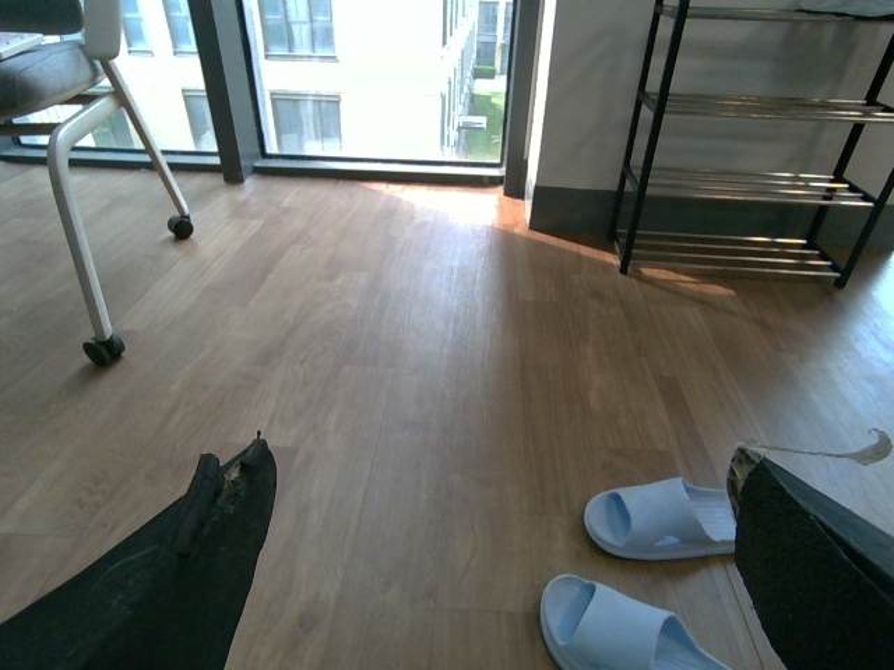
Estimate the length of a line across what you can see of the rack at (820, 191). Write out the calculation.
True span ≈ 50.8 cm
Opposite edges: (628, 134), (852, 153)
Span in the image = √((852 - 628)² + (153 - 134)²) = 225 px
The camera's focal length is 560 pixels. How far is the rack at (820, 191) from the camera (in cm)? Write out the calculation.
Distance from the camera = focal length × true span / span in the image = 560 × 50.8 / 225 = 126.4 cm
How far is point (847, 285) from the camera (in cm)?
122.6
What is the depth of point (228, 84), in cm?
155.7
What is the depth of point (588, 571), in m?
0.641
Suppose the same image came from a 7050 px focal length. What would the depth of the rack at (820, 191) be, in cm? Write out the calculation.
Distance from the camera = focal length × true span / span in the image = 7050 × 50.8 / 225 = 1591.7 cm
